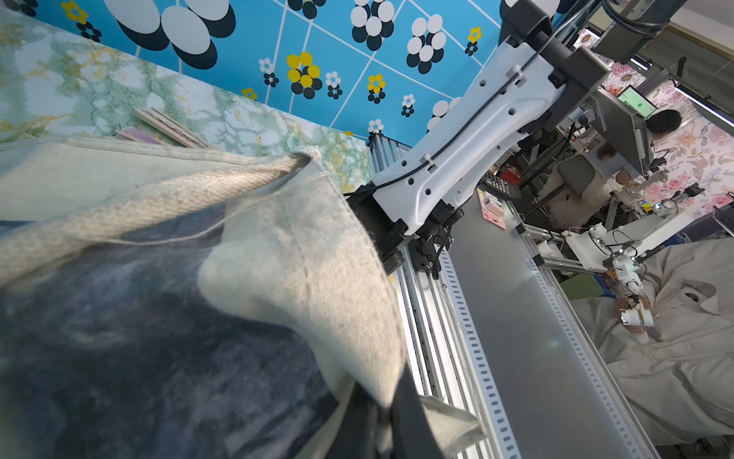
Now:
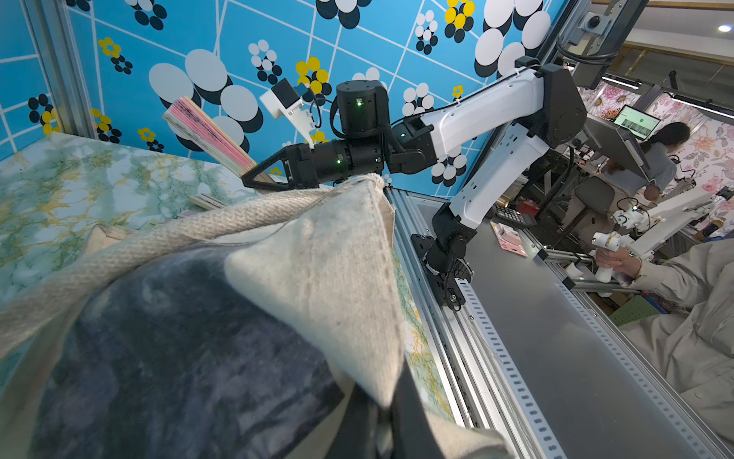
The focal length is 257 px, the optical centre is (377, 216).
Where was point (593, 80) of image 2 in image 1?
[627, 53]
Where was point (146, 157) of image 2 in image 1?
[74, 45]
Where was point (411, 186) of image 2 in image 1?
[403, 136]
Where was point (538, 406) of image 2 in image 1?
[491, 374]
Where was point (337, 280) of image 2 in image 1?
moved
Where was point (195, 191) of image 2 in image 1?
[144, 102]
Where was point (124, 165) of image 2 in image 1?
[42, 50]
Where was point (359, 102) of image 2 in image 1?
moved
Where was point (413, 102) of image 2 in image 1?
[421, 38]
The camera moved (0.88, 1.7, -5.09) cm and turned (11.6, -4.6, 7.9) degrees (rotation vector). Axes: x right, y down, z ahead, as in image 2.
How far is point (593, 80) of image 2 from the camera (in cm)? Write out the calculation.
Same point in image 1: (627, 53)
Lens distortion: small, but non-square pixels can throw off triangulation
Estimated depth ≈ 57.1 cm
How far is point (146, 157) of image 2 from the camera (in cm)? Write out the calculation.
Same point in image 1: (74, 45)
Lens distortion: small, but non-square pixels can throw off triangulation
Estimated depth ≈ 54.9 cm
